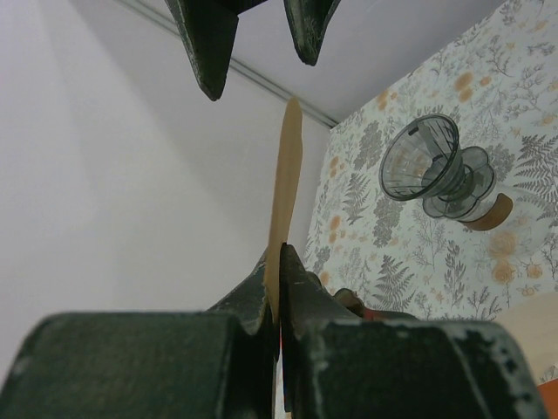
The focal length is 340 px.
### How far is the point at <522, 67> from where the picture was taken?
55.5 centimeters

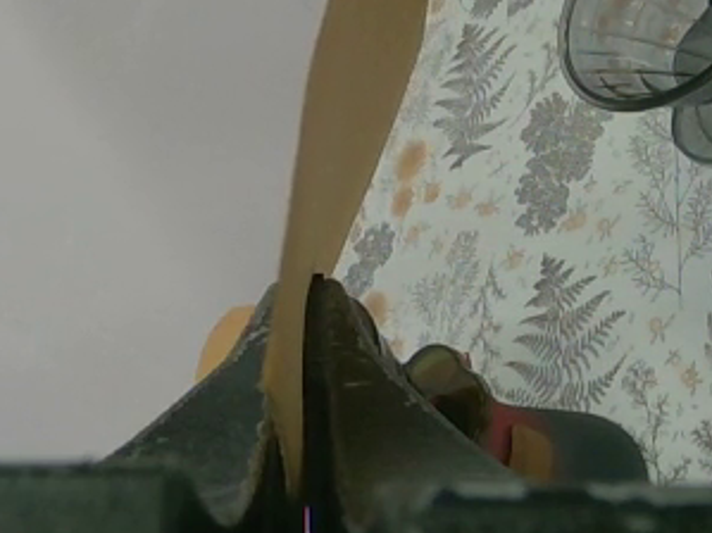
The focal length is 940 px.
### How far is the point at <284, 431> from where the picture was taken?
9.3 centimeters

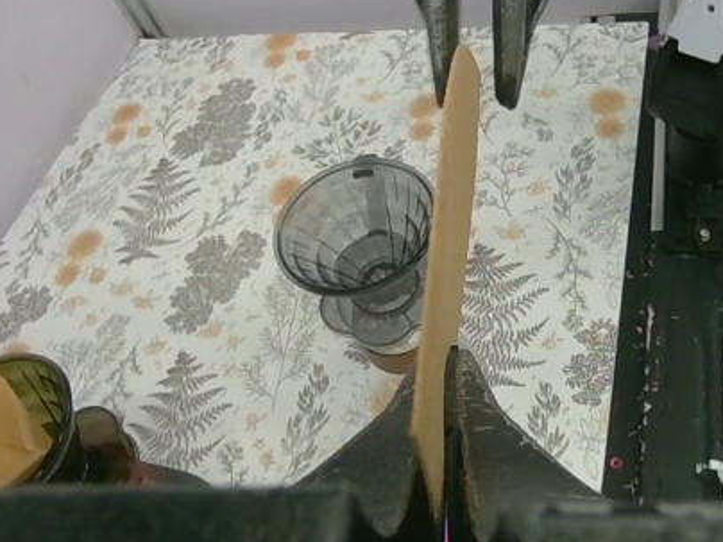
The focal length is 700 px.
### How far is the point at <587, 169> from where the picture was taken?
67.5 centimeters

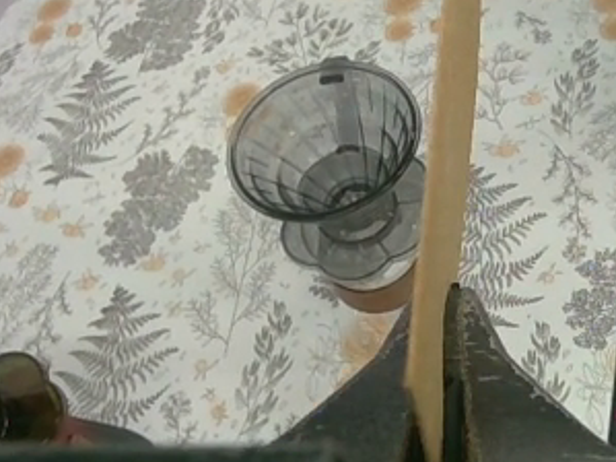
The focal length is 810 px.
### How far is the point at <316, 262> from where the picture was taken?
47.6 centimeters

